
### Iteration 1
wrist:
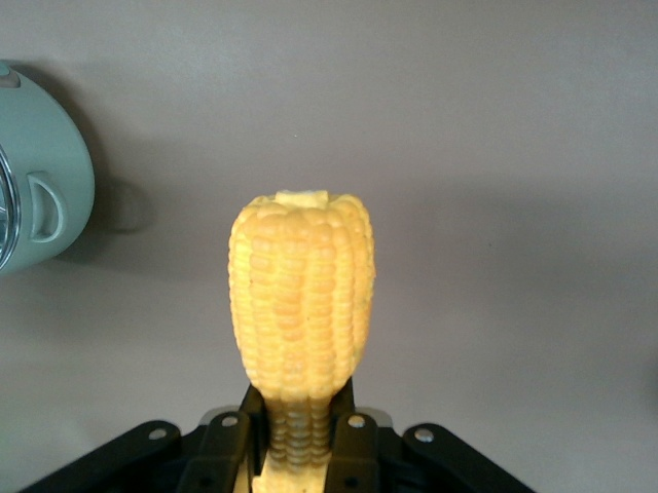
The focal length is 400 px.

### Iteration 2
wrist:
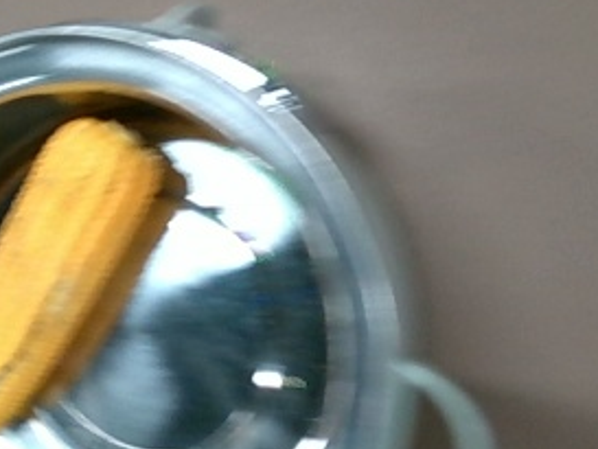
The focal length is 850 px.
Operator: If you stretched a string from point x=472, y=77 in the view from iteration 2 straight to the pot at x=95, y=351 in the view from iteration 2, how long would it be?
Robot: Approx. 21.8 centimeters
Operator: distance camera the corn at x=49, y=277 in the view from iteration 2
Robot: Approx. 34.0 centimeters
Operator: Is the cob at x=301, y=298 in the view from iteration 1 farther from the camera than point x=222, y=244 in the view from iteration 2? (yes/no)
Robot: No
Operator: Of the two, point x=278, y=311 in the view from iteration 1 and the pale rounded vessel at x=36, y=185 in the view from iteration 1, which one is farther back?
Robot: The pale rounded vessel at x=36, y=185 in the view from iteration 1
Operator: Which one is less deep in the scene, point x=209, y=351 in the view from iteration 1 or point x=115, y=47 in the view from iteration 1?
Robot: Point x=115, y=47 in the view from iteration 1
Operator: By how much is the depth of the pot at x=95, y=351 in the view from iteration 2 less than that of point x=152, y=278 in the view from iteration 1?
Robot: 17.2 centimeters
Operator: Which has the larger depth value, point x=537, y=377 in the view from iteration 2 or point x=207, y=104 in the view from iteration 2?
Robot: Point x=537, y=377 in the view from iteration 2
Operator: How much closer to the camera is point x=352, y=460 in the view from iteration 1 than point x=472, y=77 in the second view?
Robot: 31.5 centimeters
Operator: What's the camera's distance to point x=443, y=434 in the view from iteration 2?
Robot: Approx. 40.6 centimeters
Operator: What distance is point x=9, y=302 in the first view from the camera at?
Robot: Approx. 58.6 centimeters
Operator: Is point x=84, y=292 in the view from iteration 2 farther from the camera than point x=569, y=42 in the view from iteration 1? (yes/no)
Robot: No
